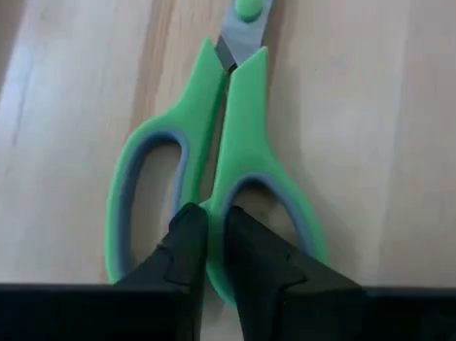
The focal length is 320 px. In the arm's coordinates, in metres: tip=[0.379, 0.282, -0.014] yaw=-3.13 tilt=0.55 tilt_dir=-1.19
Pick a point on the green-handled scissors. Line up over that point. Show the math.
Green-handled scissors: at (244, 132)
Spot straight below the gripper: (221, 223)
Error right in the image ≈ 0.010 m
Error up in the image ≈ 0.027 m
Image right, in the arm's axes = (cos(yaw), sin(yaw)) = (cos(-3.13), sin(-3.13)) = (-1.000, -0.012)
Image up, in the arm's axes = (-sin(yaw), cos(yaw)) = (0.012, -1.000)
Move = error right × image right + error up × image up = 0.010 × (-1.000, -0.012) + 0.027 × (0.012, -1.000) = (-0.010, -0.027) m
Target = tip + move = (0.379, 0.282) + (-0.010, -0.027) = (0.369, 0.255) m
Length of the move = √((-0.010)² + (-0.027)²) = 0.029 m
Lined up already (within 0.02 m)? 0.029 ≥ 0.02, so no
